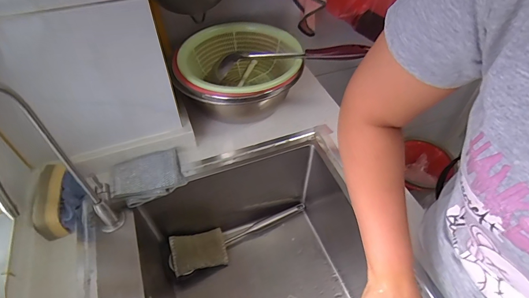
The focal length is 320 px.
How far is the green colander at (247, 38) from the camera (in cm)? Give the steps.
Endpoints: (176, 67), (303, 50)
Actual span ≈ 26.3 cm
Span in pixels = √((303 - 176)² + (67 - 50)²) = 128 px
Distance = focal length × actual span / span in pixels = 320 × 26.3 / 128 = 65.8 cm
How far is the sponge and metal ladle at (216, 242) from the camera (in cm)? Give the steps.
Endpoints: (169, 244), (304, 208)
Actual span ≈ 30.2 cm
Span in pixels = √((304 - 169)² + (244 - 208)²) = 140 px
Distance = focal length × actual span / span in pixels = 320 × 30.2 / 140 = 69.0 cm
